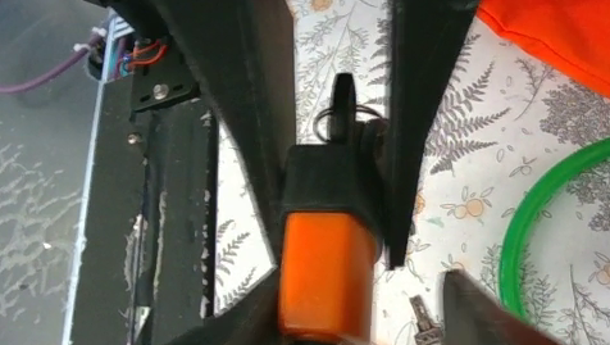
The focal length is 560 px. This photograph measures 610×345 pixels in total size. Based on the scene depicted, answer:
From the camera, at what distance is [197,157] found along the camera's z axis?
1.577ft

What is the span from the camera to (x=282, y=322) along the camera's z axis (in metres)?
0.116

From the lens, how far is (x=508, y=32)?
39.5cm

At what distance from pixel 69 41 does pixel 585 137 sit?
532mm

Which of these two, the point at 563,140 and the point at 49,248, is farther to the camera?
the point at 49,248

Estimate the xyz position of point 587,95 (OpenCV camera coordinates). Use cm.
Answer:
(19.1, -5.2, 35.9)

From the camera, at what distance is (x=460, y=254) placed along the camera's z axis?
0.346 m

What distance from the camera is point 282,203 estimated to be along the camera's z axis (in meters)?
0.125

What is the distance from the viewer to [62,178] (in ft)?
1.763

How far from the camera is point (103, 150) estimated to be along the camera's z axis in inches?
20.92

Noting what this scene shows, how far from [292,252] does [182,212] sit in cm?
35.4

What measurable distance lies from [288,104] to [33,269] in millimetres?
434

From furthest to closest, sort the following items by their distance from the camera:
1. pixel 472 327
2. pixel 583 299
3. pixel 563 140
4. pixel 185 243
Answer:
pixel 185 243
pixel 563 140
pixel 583 299
pixel 472 327

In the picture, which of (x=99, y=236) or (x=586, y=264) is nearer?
(x=586, y=264)

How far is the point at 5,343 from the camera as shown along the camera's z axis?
0.474m

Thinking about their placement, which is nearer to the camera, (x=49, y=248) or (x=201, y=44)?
(x=201, y=44)

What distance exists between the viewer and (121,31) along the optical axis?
1.989 ft

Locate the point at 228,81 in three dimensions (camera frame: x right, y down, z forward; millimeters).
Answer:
(-15, -18, 117)

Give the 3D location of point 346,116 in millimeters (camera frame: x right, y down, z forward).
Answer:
(10, -13, 133)

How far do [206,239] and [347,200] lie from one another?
1.095ft

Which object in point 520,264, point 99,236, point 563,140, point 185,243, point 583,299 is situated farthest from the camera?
point 99,236

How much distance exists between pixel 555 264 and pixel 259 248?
0.683 feet

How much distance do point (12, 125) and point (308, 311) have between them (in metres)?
0.584
